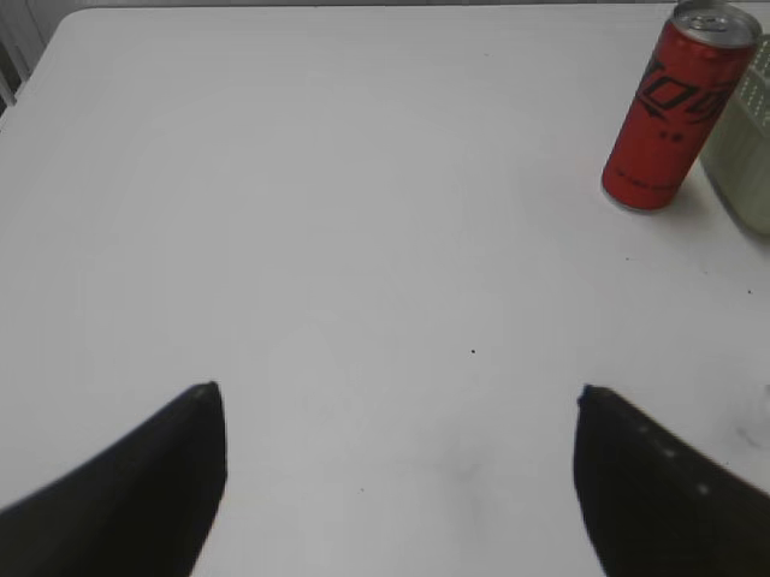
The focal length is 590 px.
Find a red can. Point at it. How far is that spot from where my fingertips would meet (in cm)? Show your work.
Where the fingertips would meet: at (396, 424), depth ~ 12.0 cm
Red can: at (670, 108), depth ~ 40.6 cm
Forward = object depth - fingertip depth = 40.6 - 12.0 = 28.6 cm
Right of the fingertips ~ 19.2 cm
Down from the fingertips ~ -14.1 cm
Total distance = sqrt(forward**2 + right**2 + down**2) = sqrt(28.6**2 + 19.2**2 + (-14.1)**2) = 37.2 cm
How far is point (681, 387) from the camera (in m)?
0.36
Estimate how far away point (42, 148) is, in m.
0.50
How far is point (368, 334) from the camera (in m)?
0.39
